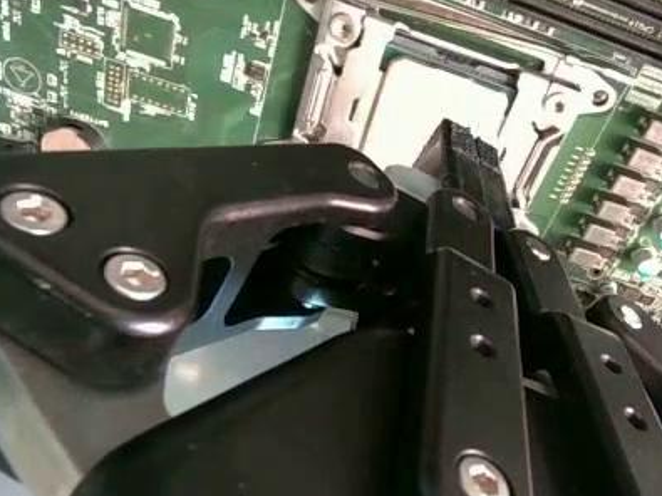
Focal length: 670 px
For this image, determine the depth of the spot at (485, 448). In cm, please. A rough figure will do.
approximately 7 centimetres
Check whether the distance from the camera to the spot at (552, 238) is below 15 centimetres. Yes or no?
no
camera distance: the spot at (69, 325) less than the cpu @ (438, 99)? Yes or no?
yes
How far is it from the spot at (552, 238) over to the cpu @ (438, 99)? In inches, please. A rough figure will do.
approximately 3 inches
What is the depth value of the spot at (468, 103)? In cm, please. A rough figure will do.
approximately 21 centimetres
